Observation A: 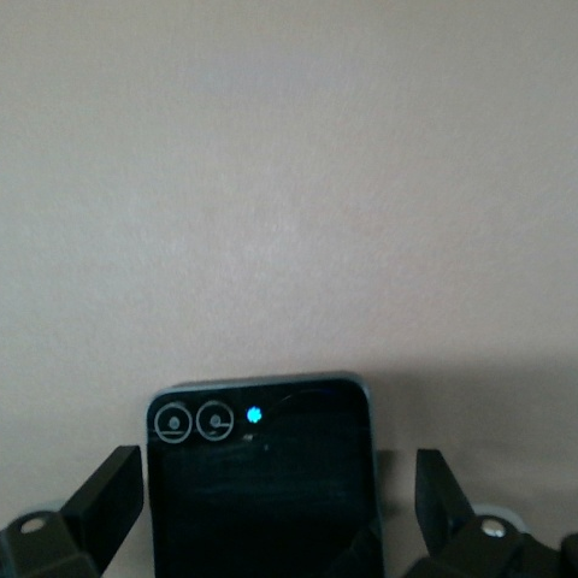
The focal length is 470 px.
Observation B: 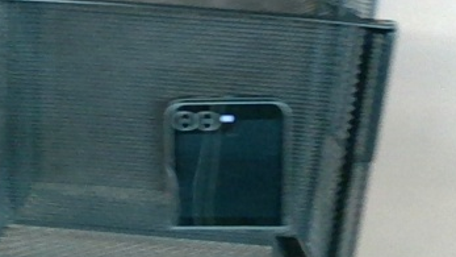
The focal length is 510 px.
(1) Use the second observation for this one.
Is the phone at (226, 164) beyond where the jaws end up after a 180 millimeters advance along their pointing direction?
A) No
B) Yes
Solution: A)
